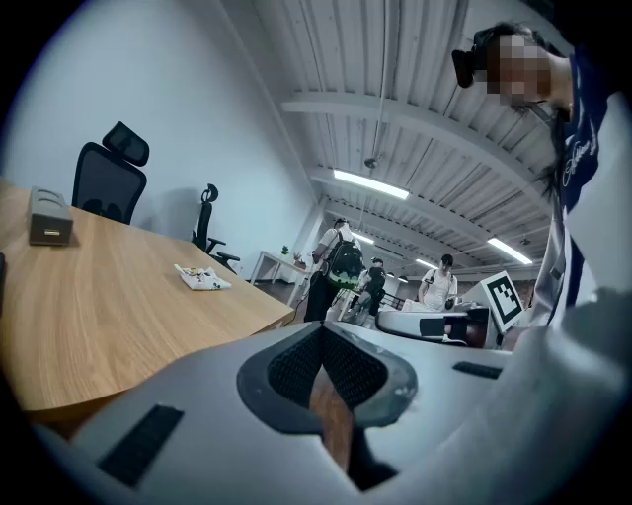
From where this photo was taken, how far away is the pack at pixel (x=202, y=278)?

0.39 metres

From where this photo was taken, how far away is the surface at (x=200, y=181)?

1.31 metres

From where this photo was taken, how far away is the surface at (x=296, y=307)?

2.82 metres

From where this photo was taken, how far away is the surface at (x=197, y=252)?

0.71 metres

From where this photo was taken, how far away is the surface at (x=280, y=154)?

2.27 metres

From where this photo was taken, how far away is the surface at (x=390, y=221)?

4.47 metres

